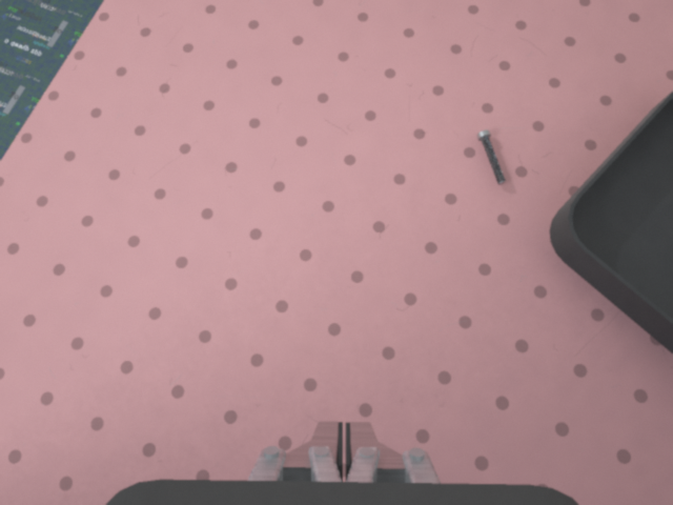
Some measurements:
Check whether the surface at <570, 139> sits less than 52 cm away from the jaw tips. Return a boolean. true
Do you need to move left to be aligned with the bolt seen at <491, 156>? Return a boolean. false
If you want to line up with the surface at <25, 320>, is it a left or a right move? left
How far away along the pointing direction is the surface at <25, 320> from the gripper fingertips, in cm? 15.8 cm
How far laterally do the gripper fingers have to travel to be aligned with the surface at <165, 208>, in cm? 12.9 cm left
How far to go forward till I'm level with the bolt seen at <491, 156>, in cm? 19.7 cm
